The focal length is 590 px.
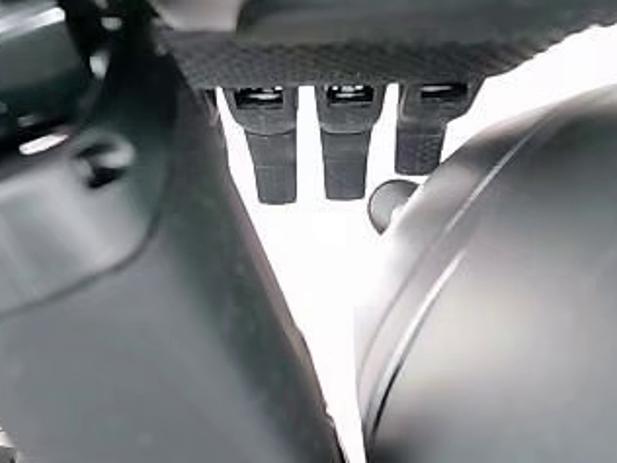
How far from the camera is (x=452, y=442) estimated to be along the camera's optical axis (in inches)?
3.06

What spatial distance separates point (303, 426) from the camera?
79 millimetres

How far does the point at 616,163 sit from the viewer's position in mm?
81

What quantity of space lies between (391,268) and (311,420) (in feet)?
0.133

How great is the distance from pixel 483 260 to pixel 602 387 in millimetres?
29

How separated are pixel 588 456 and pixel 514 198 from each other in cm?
4.2

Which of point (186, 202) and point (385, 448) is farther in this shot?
point (385, 448)

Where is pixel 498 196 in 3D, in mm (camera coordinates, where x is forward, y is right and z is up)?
(96, 30, 6)

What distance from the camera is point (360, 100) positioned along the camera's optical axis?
0.138 metres

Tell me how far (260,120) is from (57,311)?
83 millimetres

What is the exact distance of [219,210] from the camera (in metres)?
0.067

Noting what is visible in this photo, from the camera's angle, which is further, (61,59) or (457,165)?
(457,165)

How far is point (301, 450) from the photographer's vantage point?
78 mm

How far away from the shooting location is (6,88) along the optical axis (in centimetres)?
5.6

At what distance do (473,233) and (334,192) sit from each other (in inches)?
3.91

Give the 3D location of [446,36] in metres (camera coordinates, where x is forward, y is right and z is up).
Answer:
(0.066, 0.015, 0.021)

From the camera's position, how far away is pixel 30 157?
0.054 m

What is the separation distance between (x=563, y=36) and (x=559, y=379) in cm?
4.0

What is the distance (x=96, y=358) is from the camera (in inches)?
2.40

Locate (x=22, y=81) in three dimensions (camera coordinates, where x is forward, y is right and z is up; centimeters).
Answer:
(5.6, -2.8, 1.4)

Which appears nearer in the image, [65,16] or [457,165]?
[65,16]
